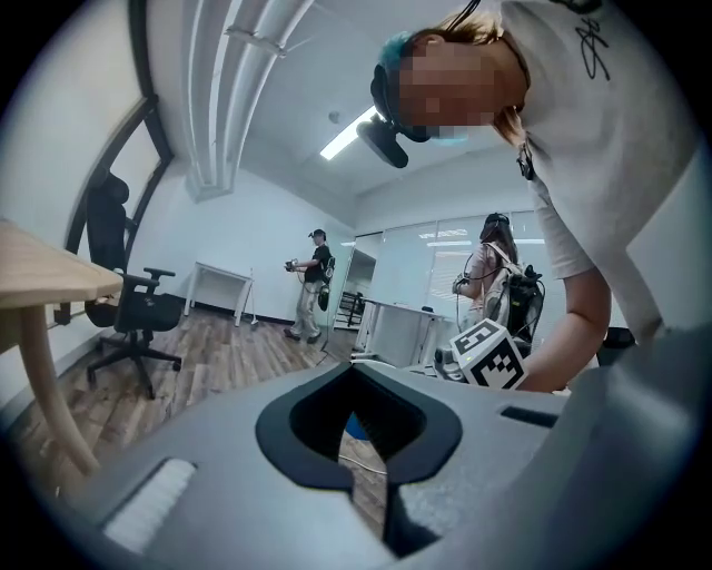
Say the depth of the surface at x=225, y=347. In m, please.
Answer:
It's 1.397 m away.
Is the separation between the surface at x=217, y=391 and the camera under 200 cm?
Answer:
Yes.
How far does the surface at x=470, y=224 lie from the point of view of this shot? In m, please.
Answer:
Depth: 2.100 m.
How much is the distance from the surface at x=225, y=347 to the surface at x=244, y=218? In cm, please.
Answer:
It's about 218.2 cm.
